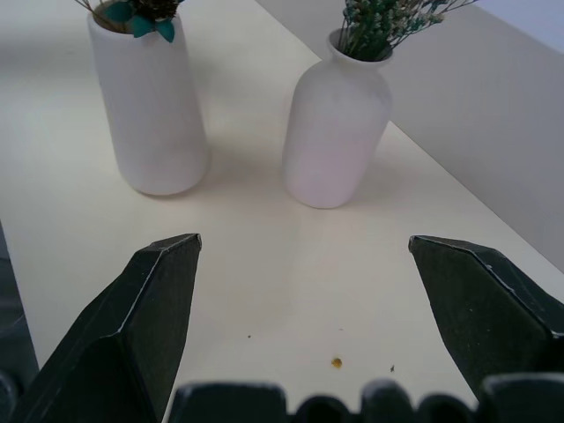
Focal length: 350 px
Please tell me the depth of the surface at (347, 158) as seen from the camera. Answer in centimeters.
27.8 cm
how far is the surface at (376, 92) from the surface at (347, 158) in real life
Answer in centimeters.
5.4 cm
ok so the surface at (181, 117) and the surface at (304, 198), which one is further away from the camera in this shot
the surface at (304, 198)
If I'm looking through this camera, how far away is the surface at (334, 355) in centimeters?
25.3 cm
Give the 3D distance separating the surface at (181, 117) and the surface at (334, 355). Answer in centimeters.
20.8 cm
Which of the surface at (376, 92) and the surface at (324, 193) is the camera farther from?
the surface at (324, 193)
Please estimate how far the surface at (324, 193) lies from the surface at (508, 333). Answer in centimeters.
24.6 cm
